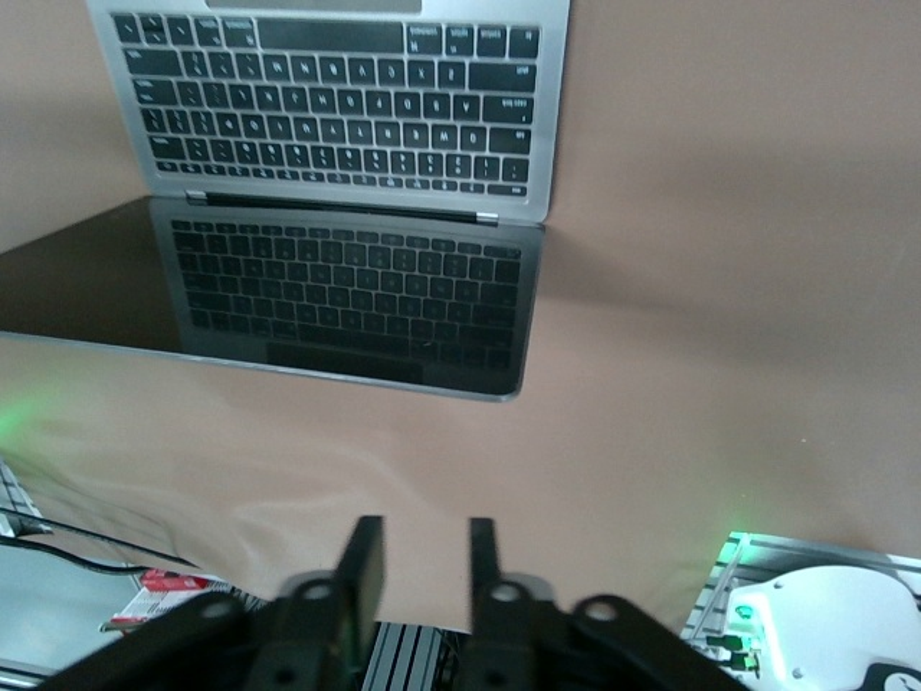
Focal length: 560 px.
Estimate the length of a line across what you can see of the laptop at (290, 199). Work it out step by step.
Physical span ≈ 30.1 cm
Edges: (147, 199), (549, 199)
Span in pixels = 549 - 147 = 402 px
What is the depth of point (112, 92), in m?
0.386
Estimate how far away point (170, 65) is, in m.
0.363
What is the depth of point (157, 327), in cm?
25.8
